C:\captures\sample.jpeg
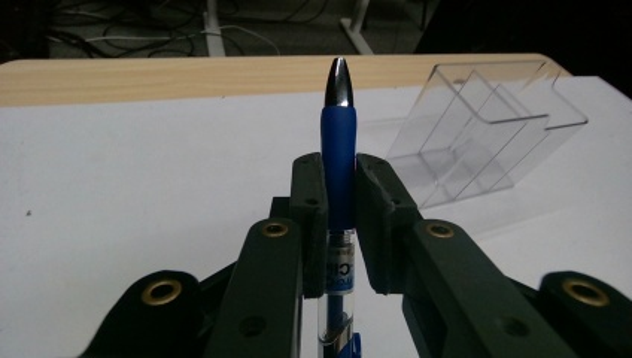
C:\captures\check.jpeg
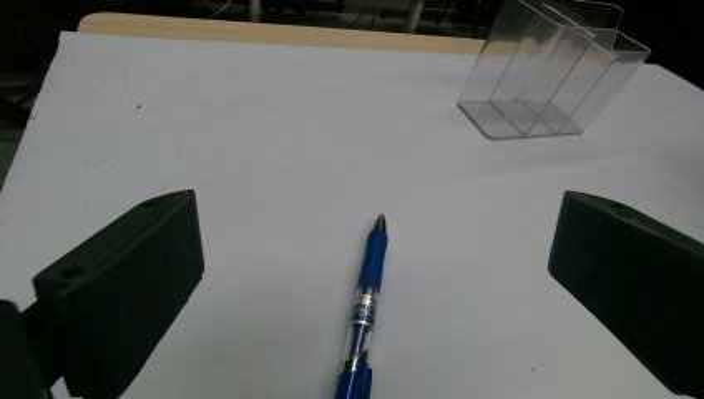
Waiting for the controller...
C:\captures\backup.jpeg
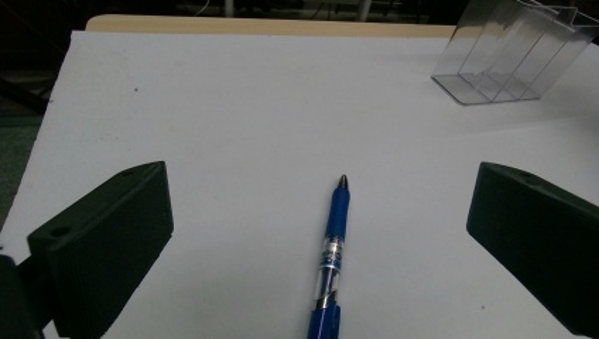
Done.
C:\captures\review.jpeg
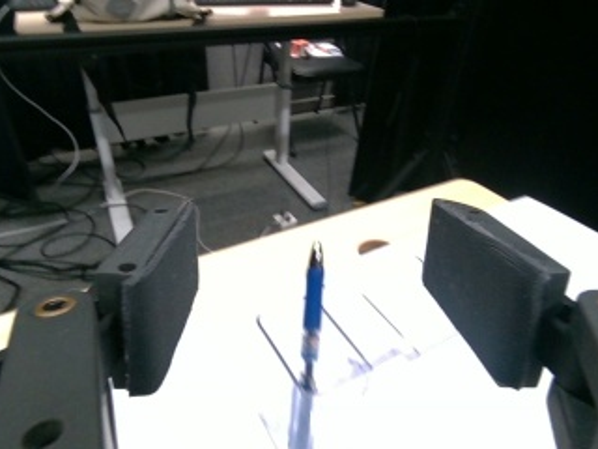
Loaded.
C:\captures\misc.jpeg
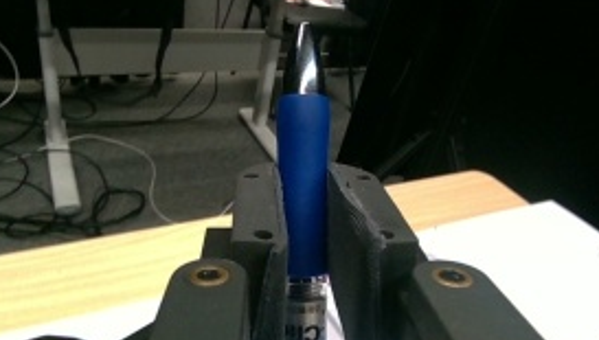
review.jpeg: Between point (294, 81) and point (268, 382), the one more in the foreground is point (268, 382).
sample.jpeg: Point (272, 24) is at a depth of 168.9 centimeters.
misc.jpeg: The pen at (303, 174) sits 10.2 centimeters from the camera.
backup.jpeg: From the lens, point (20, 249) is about 15.5 centimeters away.
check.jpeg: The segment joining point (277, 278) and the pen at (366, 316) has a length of 5.0 centimeters.
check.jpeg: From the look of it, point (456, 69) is 40.9 centimeters from the camera.
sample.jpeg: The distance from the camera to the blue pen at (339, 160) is 9.5 centimeters.
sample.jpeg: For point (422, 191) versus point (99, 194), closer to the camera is point (99, 194).
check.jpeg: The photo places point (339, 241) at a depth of 20.9 centimeters.
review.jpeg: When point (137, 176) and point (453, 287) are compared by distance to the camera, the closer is point (453, 287).
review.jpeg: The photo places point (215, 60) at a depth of 198.3 centimeters.
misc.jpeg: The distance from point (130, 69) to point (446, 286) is 163.5 centimeters.
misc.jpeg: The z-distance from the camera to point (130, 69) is 156.0 centimeters.
